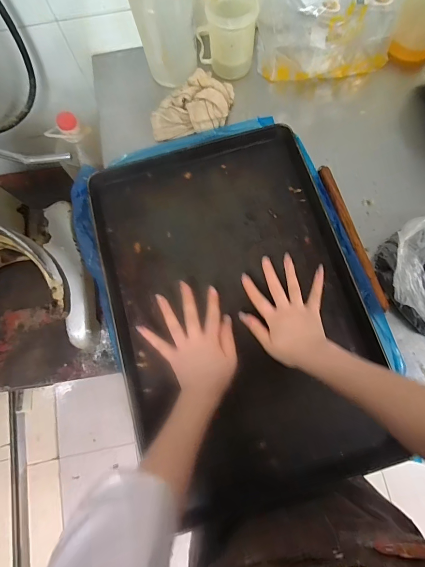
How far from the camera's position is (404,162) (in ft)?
2.111

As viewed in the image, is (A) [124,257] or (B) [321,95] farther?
(B) [321,95]

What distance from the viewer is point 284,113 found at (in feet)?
2.246

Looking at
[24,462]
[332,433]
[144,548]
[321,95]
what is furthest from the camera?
[24,462]

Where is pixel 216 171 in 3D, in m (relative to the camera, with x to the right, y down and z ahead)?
(0.008, -0.217, 0.626)

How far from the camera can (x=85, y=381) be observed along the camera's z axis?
53.39 inches

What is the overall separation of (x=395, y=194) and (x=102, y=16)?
69.5cm

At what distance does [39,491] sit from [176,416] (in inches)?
46.37

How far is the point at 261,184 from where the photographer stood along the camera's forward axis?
0.619 meters

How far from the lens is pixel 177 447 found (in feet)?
1.373

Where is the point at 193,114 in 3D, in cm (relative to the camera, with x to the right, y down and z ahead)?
(-3.8, -33.6, 64.0)

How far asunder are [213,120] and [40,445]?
1.312 metres

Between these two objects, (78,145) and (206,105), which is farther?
(78,145)

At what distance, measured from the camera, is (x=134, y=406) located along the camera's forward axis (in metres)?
0.529

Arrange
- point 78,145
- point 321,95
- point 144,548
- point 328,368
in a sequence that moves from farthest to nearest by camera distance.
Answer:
point 78,145, point 321,95, point 328,368, point 144,548

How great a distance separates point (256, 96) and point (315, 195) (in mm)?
283

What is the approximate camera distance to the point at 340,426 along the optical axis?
0.523 meters

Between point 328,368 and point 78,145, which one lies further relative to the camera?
point 78,145

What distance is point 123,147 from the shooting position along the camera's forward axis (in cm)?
70.5

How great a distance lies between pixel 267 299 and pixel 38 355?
2.186 ft

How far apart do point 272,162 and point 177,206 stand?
0.659 ft

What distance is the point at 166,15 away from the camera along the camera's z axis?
56.7 centimetres

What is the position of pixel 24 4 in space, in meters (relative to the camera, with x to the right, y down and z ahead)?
(-0.364, -0.543, 0.624)
